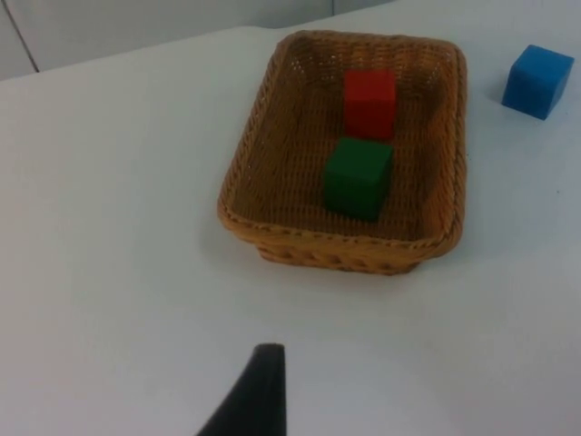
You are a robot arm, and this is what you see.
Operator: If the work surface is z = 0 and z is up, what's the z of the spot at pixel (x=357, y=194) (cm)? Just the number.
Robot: 4.6
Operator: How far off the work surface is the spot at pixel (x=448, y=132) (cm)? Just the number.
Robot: 6.0
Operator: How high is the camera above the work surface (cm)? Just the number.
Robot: 39.3
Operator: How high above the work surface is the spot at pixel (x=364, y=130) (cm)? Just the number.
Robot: 2.4
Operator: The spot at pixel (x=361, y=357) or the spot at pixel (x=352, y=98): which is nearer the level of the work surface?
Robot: spot at pixel (x=361, y=357)
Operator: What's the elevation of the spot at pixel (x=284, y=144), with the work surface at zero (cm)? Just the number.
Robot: 1.8
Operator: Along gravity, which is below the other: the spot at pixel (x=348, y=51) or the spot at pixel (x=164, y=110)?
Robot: spot at pixel (x=164, y=110)
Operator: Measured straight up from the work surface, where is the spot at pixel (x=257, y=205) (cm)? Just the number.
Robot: 2.5
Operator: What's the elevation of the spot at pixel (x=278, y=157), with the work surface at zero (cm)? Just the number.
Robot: 2.0
